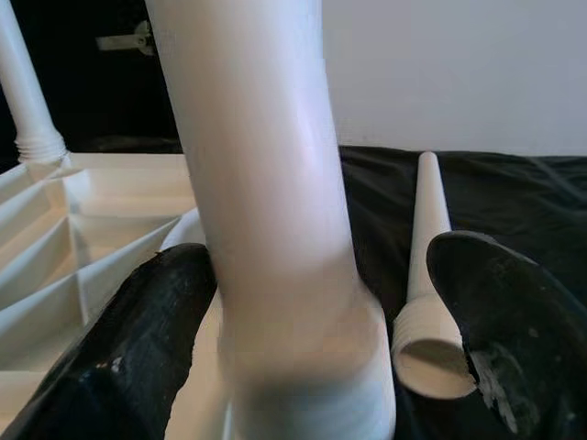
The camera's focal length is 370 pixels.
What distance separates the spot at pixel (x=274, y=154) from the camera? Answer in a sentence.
The depth of the spot at pixel (x=274, y=154) is 8.1 centimeters.

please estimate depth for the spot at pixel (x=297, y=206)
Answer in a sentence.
From where the picture was taken, the spot at pixel (x=297, y=206) is about 8.5 centimeters away.

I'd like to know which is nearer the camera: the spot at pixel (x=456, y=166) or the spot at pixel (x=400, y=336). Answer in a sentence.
In the comparison between the spot at pixel (x=456, y=166) and the spot at pixel (x=400, y=336), the closer to the camera is the spot at pixel (x=400, y=336).

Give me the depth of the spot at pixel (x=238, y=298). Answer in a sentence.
Along the camera's viewing axis, the spot at pixel (x=238, y=298) is 9.0 centimeters out.

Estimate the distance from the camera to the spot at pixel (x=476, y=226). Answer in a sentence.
Judging by eye, the spot at pixel (x=476, y=226) is 32.7 centimeters from the camera.

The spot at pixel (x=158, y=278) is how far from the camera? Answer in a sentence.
The spot at pixel (x=158, y=278) sits 7.3 centimeters from the camera.

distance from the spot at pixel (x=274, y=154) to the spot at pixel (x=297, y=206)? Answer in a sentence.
Taking depth into account, the spot at pixel (x=274, y=154) and the spot at pixel (x=297, y=206) are 1.3 centimeters apart.

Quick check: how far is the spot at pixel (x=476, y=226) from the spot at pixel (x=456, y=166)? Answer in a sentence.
The spot at pixel (x=476, y=226) and the spot at pixel (x=456, y=166) sit about 15.2 centimeters from each other.

